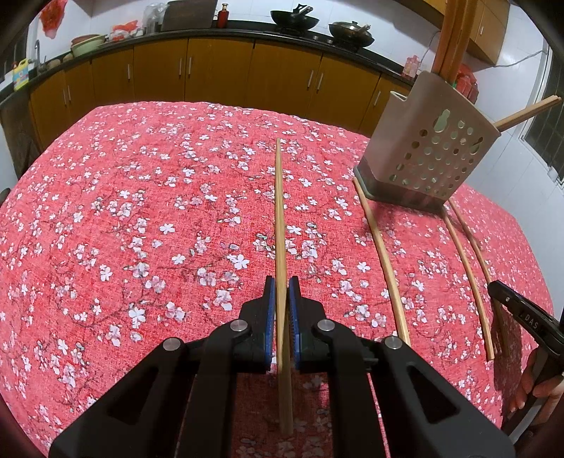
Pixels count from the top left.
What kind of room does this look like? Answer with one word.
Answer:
Kitchen
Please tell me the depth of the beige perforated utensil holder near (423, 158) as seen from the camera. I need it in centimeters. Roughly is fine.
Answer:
17 cm
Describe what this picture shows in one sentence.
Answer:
A black gripper is over a table with a red floral cloth, where several thin wooden sticks lie near a beige perforated holder, with cabinets and a counter in the background.
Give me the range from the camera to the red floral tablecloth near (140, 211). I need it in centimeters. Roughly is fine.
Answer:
14 cm
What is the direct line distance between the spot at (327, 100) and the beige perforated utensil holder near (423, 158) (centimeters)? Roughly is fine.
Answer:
120 cm
